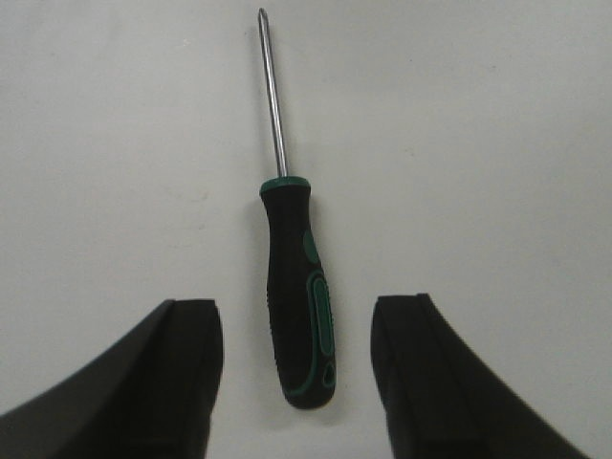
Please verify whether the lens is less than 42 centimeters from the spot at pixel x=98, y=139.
yes
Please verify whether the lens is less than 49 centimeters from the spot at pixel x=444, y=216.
yes
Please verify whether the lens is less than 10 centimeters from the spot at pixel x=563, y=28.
no
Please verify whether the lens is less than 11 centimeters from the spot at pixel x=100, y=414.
yes
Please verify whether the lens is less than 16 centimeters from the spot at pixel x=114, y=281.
no
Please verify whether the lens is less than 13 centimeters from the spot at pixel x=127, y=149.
no
